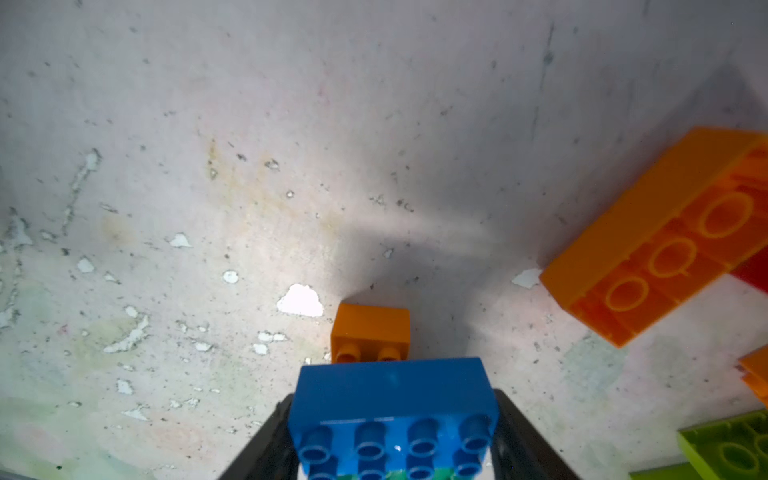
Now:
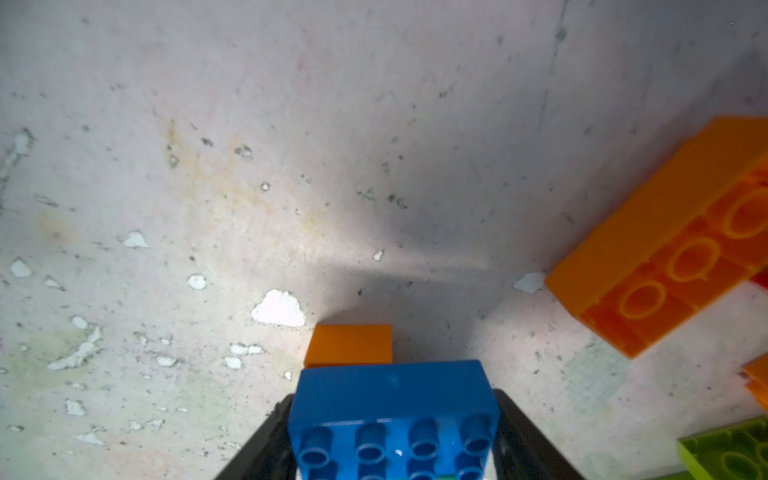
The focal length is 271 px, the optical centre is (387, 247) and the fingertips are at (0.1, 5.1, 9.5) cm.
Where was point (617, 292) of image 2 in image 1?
[603, 286]
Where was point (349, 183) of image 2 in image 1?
[362, 190]
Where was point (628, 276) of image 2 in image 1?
[612, 271]
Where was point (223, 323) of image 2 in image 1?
[252, 313]
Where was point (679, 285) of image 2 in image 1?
[660, 280]
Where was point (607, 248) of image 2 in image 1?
[595, 246]
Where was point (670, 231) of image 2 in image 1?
[649, 231]
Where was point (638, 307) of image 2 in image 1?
[623, 300]
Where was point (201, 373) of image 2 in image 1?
[232, 357]
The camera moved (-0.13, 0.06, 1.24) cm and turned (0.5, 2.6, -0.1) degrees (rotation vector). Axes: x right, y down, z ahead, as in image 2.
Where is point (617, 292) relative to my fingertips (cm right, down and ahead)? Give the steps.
Match in image 1: (603, 286)
Lens distortion: small
Corrected for the turn = (603, 286) rotated by (-0.5, -2.6, 0.1) degrees = (584, 287)
Parallax in x = 584 - 617 = -33 px
Pixels from centre = 584 - 387 = 197 px
Depth = (focal length · move right - pixels from centre · move ahead) / parallax = (271 · (-0.13) - 197 · 1.24) / (-33) = (-35.23 - 244.28) / (-33) = -279.51 / (-33) = 8.5 cm
Right of the camera = (x - centre x) · depth / focal length = (617 - 387) · 8.5 / 271 = 7.2 cm
Down from the camera = (y - centre y) · depth / focal length = (292 - 247) · 8.5 / 271 = 1.4 cm
From the fingertips = (right, down, depth) - fingertips = (7.2, 1.4, 8.5) - (0.1, 5.1, 9.5) = (7.1, -3.7, -1.0) cm
Is that point where the fingertips would close? no
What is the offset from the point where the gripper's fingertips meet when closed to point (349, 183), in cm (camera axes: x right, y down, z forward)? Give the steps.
Match in image 1: (362, 190)
Lens distortion: small
Corrected for the turn = (362, 190) rotated by (-0.5, -2.6, 0.1) degrees = (350, 192)
Parallax in y = 192 - 183 = 9 px, too small to triangulate
Depth by eye ≈ 9.1 cm
Right of the camera ≈ -1.3 cm
Down from the camera ≈ -2.0 cm
From the fingertips = (right, down, depth) - fingertips = (-1.3, -2.0, 9.1) - (0.1, 5.1, 9.5) = (-1.4, -7.1, -0.4) cm
Is that point where the fingertips would close? no
